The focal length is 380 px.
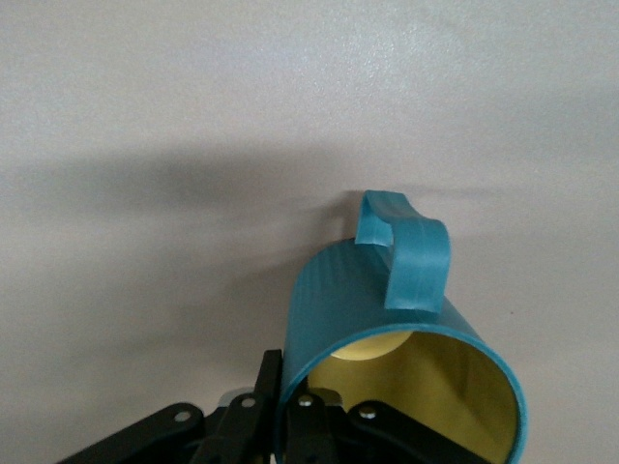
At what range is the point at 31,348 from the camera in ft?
0.70

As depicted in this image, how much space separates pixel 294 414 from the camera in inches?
4.36

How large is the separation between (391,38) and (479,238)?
11.0cm

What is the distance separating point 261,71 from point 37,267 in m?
0.16

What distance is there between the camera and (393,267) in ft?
0.37

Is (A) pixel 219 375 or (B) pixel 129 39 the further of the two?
(A) pixel 219 375

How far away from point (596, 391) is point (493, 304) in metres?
0.10

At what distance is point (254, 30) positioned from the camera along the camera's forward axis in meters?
0.17

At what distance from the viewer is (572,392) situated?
231 millimetres

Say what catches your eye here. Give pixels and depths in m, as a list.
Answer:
- cup (386, 329): 0.108 m

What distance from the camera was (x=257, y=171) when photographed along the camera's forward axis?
185mm

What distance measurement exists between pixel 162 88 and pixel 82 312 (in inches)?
5.12

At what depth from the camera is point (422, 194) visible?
0.624 ft

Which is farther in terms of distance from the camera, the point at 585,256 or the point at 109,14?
the point at 585,256

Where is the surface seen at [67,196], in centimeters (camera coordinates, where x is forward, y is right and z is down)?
(18.6, -12.3, -1.9)

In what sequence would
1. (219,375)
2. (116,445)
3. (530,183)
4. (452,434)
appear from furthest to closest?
(219,375) → (530,183) → (452,434) → (116,445)

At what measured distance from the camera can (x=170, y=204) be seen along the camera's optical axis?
7.43 inches

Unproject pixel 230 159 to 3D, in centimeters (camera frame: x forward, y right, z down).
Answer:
(18.3, -4.0, -3.6)
